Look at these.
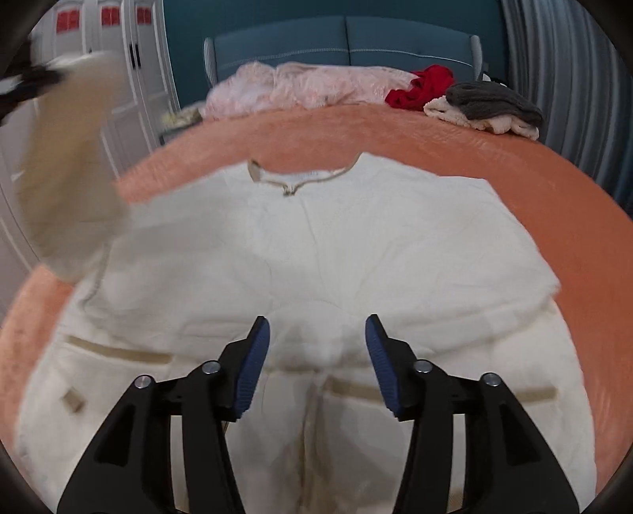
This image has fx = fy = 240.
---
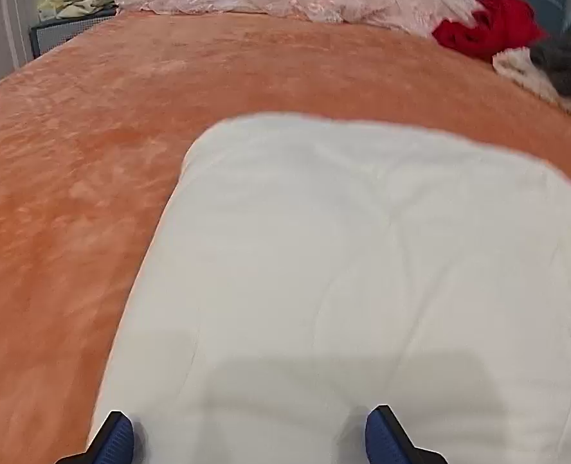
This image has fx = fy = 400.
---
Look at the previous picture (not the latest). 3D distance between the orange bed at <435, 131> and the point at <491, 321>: 65.9 cm
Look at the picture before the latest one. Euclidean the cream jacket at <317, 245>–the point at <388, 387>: 15.5 cm
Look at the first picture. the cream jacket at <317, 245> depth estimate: 21.7 cm
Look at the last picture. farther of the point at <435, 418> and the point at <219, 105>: the point at <219, 105>
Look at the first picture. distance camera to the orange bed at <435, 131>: 58.9 cm
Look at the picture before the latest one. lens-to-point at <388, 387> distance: 7.4 cm
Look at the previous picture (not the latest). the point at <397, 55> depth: 106.7 cm
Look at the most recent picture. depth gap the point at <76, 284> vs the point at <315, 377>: 10.2 cm
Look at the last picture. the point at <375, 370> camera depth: 12.3 cm
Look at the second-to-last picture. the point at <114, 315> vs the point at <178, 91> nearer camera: the point at <114, 315>
